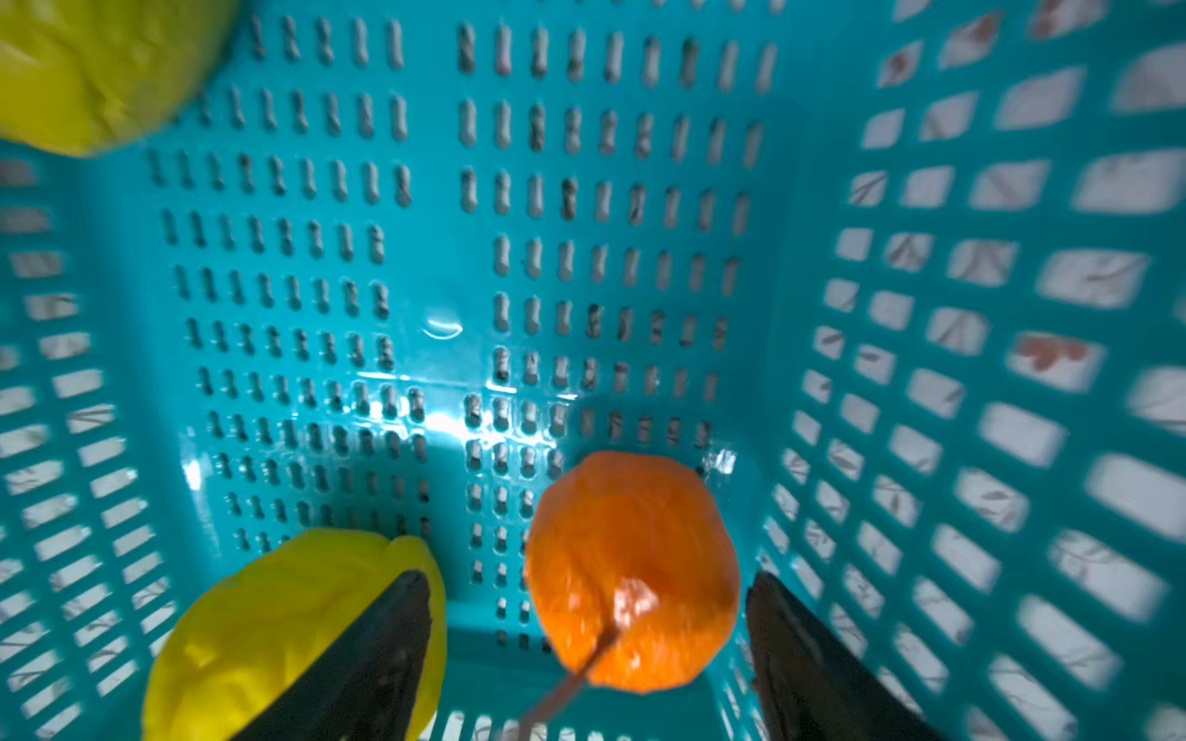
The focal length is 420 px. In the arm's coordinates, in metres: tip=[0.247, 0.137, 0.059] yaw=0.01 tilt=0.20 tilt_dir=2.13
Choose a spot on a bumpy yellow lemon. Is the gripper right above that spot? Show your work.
Bumpy yellow lemon: at (105, 65)
Spot straight below the gripper: (584, 592)
Gap right in the picture ≈ -0.104 m
Gap up in the picture ≈ 0.106 m
Picture right, in the arm's axes = (cos(yaw), sin(yaw)) = (cos(0.01), sin(0.01)) = (1.000, 0.010)
Picture up, in the arm's axes = (-sin(yaw), cos(yaw)) = (-0.010, 1.000)
Move = gap right * picture right + gap up * picture up = -0.104 * (1.000, 0.010) + 0.106 * (-0.010, 1.000) = (-0.105, 0.105) m
New position = tip + move = (0.247, 0.137) + (-0.105, 0.105) = (0.142, 0.242) m
Length of the move = sqrt((-0.105)^2 + 0.105^2) = 0.148 m
Lined up (within 0.02 m)? 0.148 >= 0.02, so no
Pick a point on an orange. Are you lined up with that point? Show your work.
Orange: at (632, 557)
Spot straight below the gripper: (584, 592)
Gap right in the picture ≈ 0.010 m
Gap up in the picture ≈ 0.007 m
Picture right, in the arm's axes = (cos(yaw), sin(yaw)) = (cos(0.01), sin(0.01)) = (1.000, 0.010)
Picture up, in the arm's axes = (-sin(yaw), cos(yaw)) = (-0.010, 1.000)
Move = gap right * picture right + gap up * picture up = 0.010 * (1.000, 0.010) + 0.007 * (-0.010, 1.000) = (0.010, 0.007) m
New position = tip + move = (0.247, 0.137) + (0.010, 0.007) = (0.257, 0.144) m
Length of the move = sqrt(0.010^2 + 0.007^2) = 0.012 m
Lined up (within 0.02 m)? 0.012 < 0.02, so yes
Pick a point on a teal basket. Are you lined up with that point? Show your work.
Teal basket: at (788, 242)
Spot straight below the gripper: (584, 592)
Gap right in the picture ≈ 0.049 m
Gap up in the picture ≈ 0.073 m
Picture right, in the arm's axes = (cos(yaw), sin(yaw)) = (cos(0.01), sin(0.01)) = (1.000, 0.010)
Picture up, in the arm's axes = (-sin(yaw), cos(yaw)) = (-0.010, 1.000)
Move = gap right * picture right + gap up * picture up = 0.049 * (1.000, 0.010) + 0.073 * (-0.010, 1.000) = (0.048, 0.073) m
New position = tip + move = (0.247, 0.137) + (0.048, 0.073) = (0.295, 0.210) m
Length of the move = sqrt(0.048^2 + 0.073^2) = 0.087 m
Lined up (within 0.02 m)? 0.087 >= 0.02, so no
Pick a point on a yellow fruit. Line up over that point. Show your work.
Yellow fruit: at (257, 628)
Spot straight below the gripper: (584, 592)
Gap right in the picture ≈ -0.084 m
Gap up in the picture ≈ -0.017 m
Picture right, in the arm's axes = (cos(yaw), sin(yaw)) = (cos(0.01), sin(0.01)) = (1.000, 0.010)
Picture up, in the arm's axes = (-sin(yaw), cos(yaw)) = (-0.010, 1.000)
Move = gap right * picture right + gap up * picture up = -0.084 * (1.000, 0.010) + (-0.017) * (-0.010, 1.000) = (-0.084, -0.018) m
New position = tip + move = (0.247, 0.137) + (-0.084, -0.018) = (0.163, 0.119) m
Length of the move = sqrt((-0.084)^2 + (-0.018)^2) = 0.086 m
Lined up already (within 0.02 m)? 0.086 >= 0.02, so no
